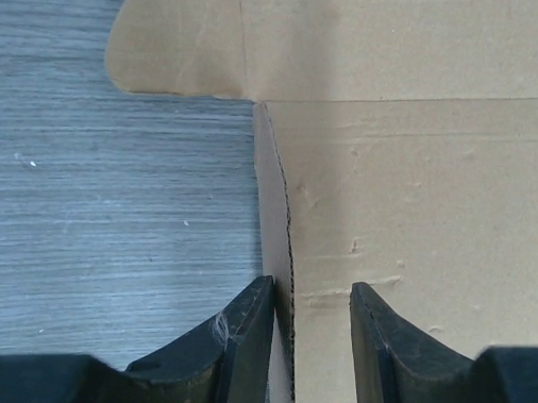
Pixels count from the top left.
To reach the paper box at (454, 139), the hand has to go right.
